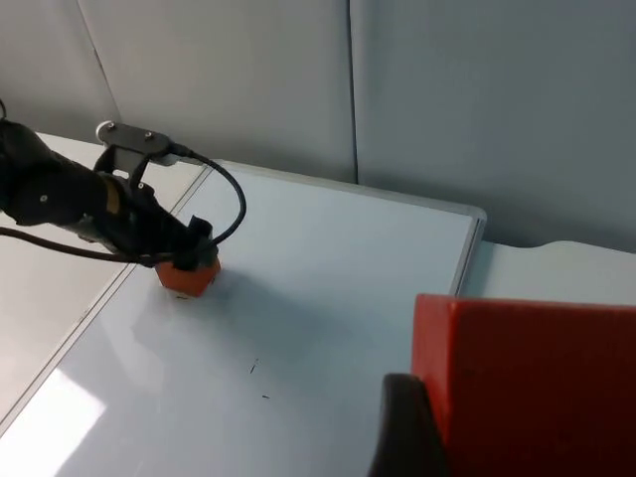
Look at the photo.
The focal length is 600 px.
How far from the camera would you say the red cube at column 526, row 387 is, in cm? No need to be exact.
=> 10 cm
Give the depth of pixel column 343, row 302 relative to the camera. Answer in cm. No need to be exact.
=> 67 cm
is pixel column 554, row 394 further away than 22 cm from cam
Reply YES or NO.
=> NO
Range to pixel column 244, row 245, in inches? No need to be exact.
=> 29 in
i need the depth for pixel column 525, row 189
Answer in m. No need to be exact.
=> 0.73 m
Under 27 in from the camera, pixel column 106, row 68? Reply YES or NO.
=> NO
